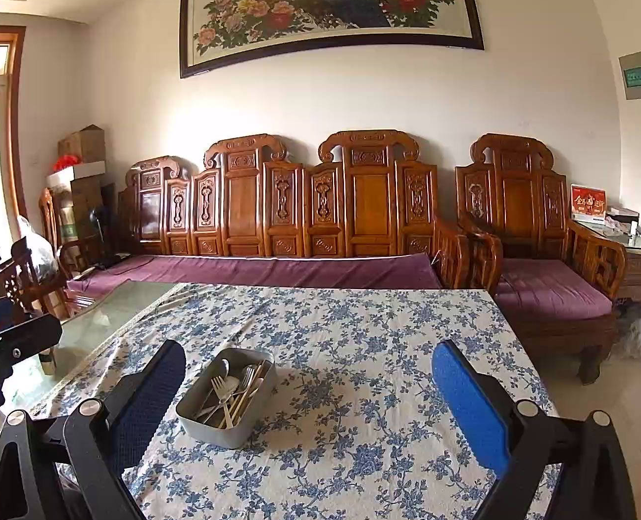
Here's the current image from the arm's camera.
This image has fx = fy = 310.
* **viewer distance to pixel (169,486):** 32.0cm.
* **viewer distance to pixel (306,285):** 124.7cm.
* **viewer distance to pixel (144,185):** 179.2cm.
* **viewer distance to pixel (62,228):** 158.0cm.
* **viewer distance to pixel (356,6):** 123.2cm.
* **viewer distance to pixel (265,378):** 50.8cm.
